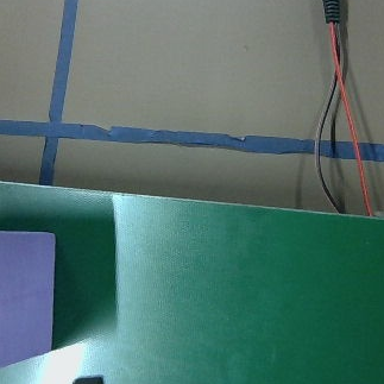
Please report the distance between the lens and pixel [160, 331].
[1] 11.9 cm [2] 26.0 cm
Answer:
2
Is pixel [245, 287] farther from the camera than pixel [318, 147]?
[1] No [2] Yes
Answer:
1
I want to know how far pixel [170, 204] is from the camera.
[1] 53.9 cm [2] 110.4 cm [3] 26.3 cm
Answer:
3
